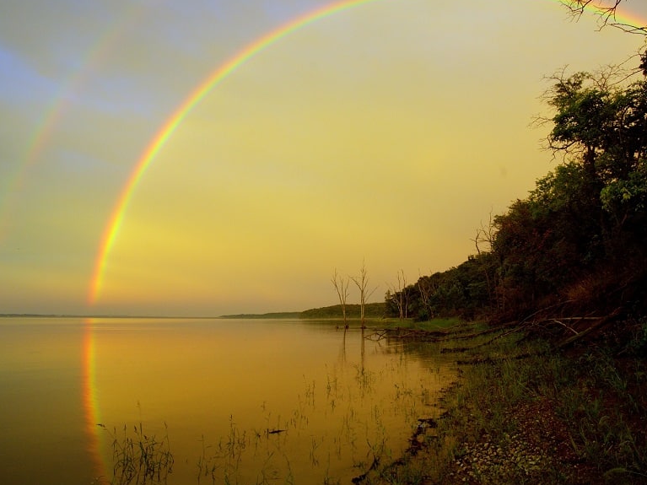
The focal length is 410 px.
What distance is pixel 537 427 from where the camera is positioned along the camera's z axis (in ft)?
28.1

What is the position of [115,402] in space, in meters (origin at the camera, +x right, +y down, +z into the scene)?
(-7.82, 6.02, 15.98)

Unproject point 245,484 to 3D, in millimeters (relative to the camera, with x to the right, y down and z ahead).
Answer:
(-1451, 4562, 7970)

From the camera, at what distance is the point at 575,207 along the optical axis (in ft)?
73.6

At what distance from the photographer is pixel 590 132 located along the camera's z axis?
56.9ft

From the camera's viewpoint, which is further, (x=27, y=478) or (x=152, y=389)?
(x=152, y=389)

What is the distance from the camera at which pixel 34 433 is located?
1218 centimetres

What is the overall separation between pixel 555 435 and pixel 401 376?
471 inches

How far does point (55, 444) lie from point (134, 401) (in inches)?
202

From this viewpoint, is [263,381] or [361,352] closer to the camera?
[263,381]

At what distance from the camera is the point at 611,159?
53.5 ft

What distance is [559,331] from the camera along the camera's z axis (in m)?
17.8

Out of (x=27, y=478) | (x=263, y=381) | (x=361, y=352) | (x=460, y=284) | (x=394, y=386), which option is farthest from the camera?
(x=460, y=284)

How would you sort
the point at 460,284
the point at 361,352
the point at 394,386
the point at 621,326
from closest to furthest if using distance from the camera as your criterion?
the point at 621,326 → the point at 394,386 → the point at 361,352 → the point at 460,284

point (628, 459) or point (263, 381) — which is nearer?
point (628, 459)

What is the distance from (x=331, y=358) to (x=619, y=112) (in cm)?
2233

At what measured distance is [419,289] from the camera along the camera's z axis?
261 feet

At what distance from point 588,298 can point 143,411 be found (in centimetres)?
1759

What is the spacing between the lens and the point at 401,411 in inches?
504

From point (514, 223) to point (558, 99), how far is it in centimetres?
1296

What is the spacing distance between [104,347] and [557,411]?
133 ft

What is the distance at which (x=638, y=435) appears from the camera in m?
6.85

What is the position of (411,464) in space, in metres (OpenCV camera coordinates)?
(1.72, 4.32, 8.10)
